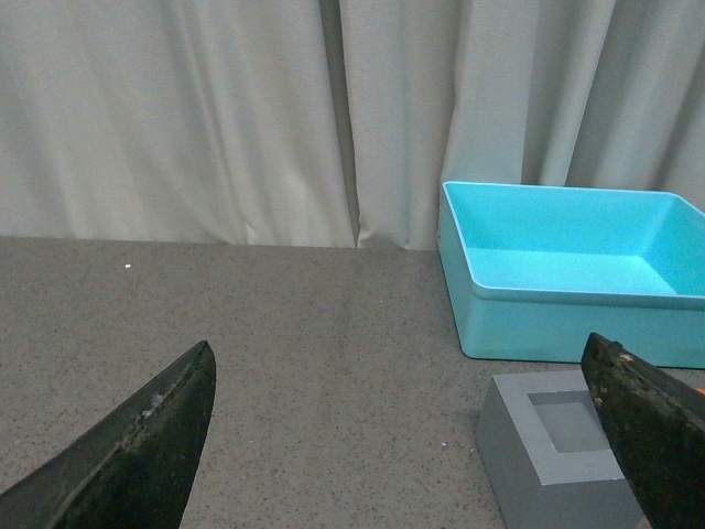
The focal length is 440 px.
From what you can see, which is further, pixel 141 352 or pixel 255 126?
pixel 255 126

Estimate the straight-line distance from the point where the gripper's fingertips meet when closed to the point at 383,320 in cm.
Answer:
42.0

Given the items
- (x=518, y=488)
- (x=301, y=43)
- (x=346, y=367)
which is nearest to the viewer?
(x=518, y=488)

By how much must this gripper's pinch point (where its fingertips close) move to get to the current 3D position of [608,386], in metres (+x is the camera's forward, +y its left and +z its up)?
(-0.012, -0.043, -0.005)

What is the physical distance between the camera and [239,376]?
0.442 meters

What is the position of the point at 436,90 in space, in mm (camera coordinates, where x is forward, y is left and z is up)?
(543, -106, 223)

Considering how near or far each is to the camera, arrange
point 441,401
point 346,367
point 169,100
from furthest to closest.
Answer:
point 169,100, point 346,367, point 441,401

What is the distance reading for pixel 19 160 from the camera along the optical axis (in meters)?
0.594

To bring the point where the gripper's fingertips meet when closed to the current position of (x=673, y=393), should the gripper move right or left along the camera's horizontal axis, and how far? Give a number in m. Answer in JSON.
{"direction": "right", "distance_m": 0.046}

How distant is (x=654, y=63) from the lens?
518mm

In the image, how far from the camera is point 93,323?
19.70 inches

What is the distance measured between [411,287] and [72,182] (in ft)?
1.618

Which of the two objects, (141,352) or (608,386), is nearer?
(608,386)

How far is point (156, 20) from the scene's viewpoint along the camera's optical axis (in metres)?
0.496

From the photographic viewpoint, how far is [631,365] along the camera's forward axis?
0.278ft

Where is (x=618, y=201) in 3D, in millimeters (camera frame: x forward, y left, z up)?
(607, -372, 98)

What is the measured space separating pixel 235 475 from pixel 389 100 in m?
0.428

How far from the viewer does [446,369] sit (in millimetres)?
456

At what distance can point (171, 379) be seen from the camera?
0.082m

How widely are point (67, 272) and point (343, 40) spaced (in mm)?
461

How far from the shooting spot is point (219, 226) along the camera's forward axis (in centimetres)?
63.9

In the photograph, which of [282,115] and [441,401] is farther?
[282,115]

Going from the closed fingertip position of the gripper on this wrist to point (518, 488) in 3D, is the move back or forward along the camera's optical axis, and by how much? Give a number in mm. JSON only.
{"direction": "forward", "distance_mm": 202}

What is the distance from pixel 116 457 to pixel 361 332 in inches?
17.38

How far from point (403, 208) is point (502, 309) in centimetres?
24.4

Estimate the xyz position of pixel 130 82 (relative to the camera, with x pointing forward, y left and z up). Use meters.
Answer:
(0.524, 0.266, 0.227)

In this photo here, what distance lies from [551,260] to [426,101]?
0.956 ft
